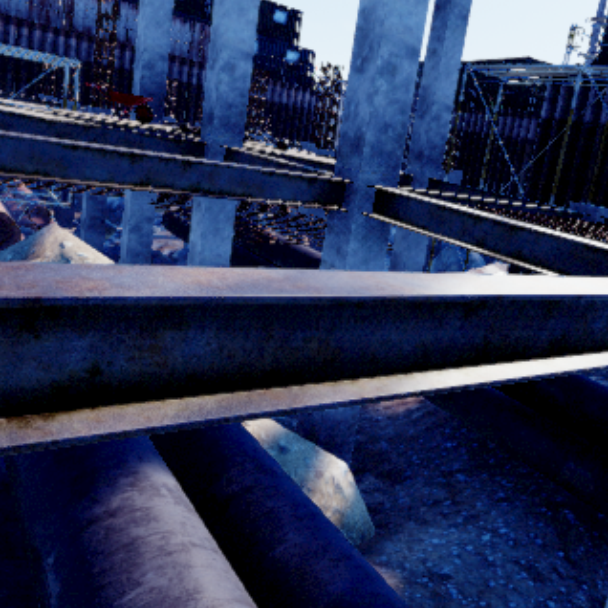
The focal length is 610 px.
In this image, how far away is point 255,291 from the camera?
5.88 feet

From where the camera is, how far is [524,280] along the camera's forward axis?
103 inches

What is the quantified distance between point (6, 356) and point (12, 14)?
122ft

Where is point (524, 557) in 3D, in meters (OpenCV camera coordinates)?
(2.61, 2.97, 6.89)

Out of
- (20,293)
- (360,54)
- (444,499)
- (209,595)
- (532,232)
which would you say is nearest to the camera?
(20,293)

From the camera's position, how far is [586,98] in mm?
15003

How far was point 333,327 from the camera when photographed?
2.09m

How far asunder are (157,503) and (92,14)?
36.2m

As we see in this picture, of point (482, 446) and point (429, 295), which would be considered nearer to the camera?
point (429, 295)

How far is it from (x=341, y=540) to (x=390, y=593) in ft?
1.91

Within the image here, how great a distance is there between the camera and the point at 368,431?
1148cm

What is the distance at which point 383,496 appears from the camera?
9431mm

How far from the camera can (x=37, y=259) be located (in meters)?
8.35

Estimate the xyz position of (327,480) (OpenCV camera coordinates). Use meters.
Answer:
(0.37, 2.24, 7.93)

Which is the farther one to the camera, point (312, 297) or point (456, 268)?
point (456, 268)

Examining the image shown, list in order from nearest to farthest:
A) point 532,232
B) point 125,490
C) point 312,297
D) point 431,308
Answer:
point 312,297
point 431,308
point 125,490
point 532,232

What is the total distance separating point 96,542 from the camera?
12.4 ft

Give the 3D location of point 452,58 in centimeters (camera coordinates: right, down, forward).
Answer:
(344, -566, 1351)

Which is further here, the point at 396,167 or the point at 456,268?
the point at 456,268

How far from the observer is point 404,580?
22.3ft

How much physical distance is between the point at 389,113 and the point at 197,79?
101 ft

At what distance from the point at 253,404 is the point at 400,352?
627mm

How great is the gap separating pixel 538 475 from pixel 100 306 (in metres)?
8.00
